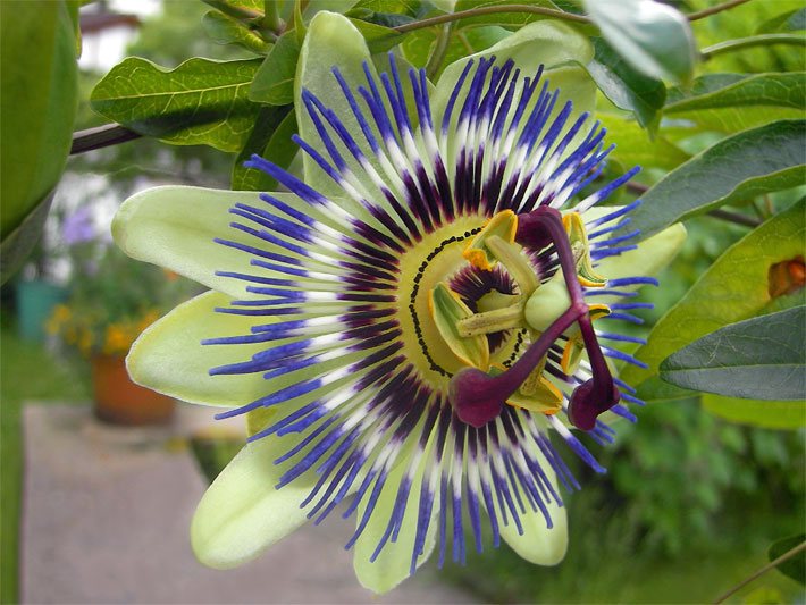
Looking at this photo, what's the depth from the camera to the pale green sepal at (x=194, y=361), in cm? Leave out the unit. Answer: 18.4
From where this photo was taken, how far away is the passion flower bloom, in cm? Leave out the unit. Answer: 19.4
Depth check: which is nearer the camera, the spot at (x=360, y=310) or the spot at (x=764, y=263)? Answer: spot at (x=360, y=310)
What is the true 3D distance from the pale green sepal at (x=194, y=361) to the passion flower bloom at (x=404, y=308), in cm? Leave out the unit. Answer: 3.1
